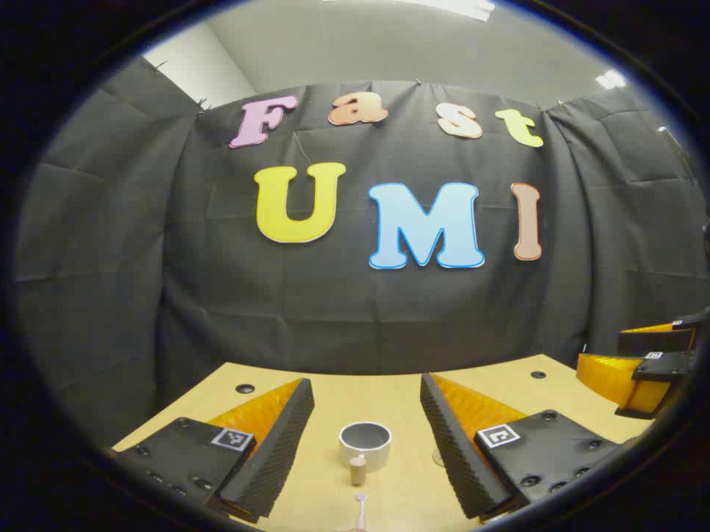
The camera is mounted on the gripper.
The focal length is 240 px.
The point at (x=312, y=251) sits 76.2 centimeters from the camera.
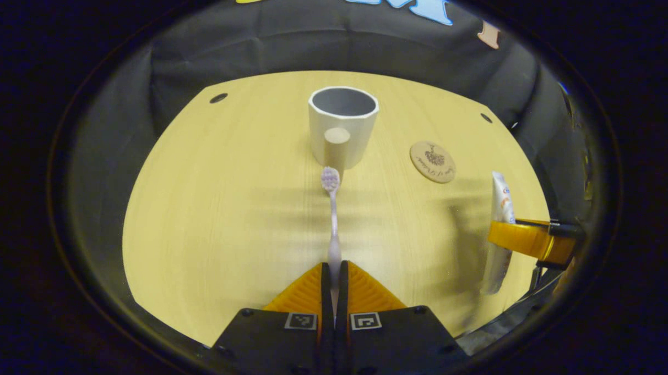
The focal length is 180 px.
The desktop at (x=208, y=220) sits 19.4 centimeters from the camera.
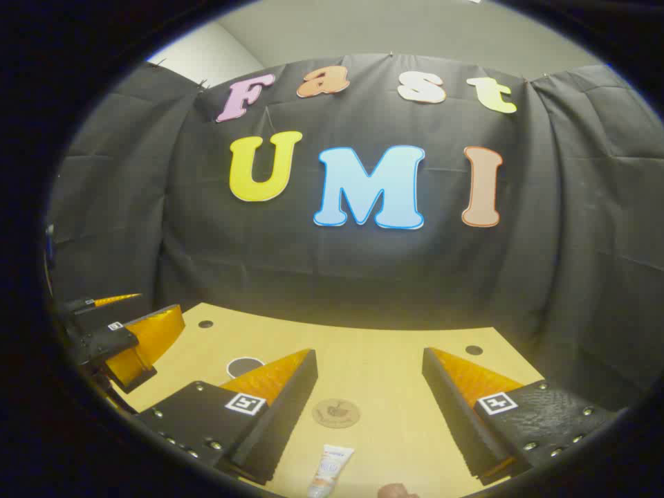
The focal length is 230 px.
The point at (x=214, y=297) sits 88.9 centimeters from the camera.
